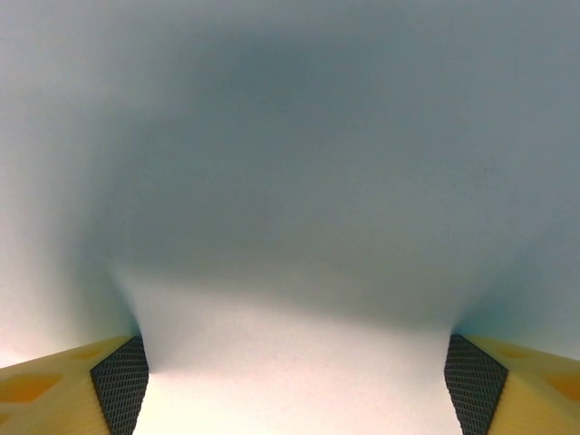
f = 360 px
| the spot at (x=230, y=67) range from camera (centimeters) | 7 |
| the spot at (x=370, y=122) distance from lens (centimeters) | 7 |
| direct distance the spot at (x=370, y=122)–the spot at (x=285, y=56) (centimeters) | 2 |
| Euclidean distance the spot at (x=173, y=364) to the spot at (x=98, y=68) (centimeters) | 7 |
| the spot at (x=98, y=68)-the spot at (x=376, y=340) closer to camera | spot at (x=98, y=68) |
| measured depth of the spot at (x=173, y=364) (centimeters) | 9 |
